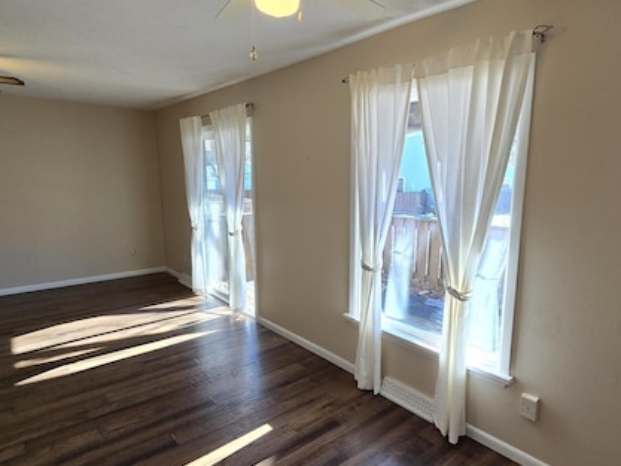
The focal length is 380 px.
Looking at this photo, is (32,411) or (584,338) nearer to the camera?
(584,338)

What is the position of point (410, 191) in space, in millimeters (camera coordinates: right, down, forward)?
(697, -282, 2557)

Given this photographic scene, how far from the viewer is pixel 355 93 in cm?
264

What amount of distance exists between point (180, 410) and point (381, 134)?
2.27 metres

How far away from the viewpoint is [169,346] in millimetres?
3658

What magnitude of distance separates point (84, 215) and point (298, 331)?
387cm

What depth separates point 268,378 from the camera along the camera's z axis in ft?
9.84

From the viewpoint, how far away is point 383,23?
2.39m

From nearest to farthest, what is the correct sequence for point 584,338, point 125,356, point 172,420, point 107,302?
1. point 584,338
2. point 172,420
3. point 125,356
4. point 107,302

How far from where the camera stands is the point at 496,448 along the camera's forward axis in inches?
79.9

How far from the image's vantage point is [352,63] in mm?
2758

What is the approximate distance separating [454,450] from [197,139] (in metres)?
4.24

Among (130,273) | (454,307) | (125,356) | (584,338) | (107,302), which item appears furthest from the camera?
(130,273)

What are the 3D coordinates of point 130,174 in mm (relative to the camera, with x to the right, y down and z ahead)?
(-2569, -839, 6087)

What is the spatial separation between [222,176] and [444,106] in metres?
2.83

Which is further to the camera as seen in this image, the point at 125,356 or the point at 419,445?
the point at 125,356

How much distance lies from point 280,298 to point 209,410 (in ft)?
4.37

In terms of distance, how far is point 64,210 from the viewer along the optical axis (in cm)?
566

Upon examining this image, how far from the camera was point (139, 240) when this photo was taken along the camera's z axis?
20.5 ft

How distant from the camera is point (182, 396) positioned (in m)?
2.82

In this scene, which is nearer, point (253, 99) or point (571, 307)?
point (571, 307)

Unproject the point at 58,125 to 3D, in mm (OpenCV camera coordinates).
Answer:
(-3170, -1369, 5496)

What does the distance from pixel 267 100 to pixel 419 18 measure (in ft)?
5.67
